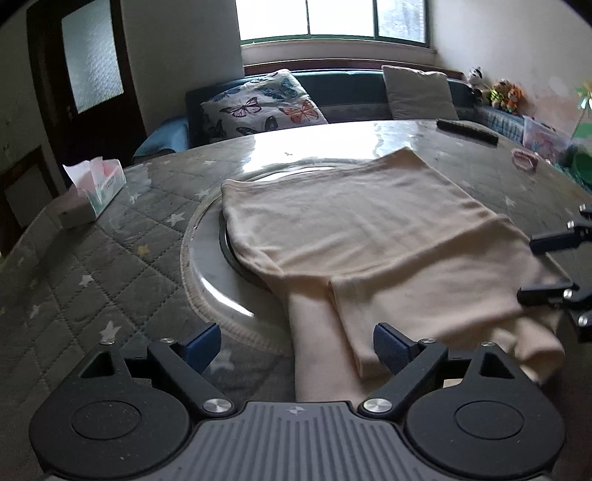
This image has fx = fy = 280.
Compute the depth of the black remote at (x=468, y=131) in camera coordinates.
It's roughly 0.515 metres from the lens.
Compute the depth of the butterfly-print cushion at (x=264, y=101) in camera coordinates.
It's roughly 1.370 metres from the lens.
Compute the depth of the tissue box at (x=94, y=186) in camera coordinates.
It's roughly 0.327 metres from the lens.
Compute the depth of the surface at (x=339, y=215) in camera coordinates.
It's roughly 0.285 metres from the lens.
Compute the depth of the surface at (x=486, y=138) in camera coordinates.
It's roughly 0.493 metres from the lens.
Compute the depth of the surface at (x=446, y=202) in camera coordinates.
It's roughly 0.289 metres from the lens.
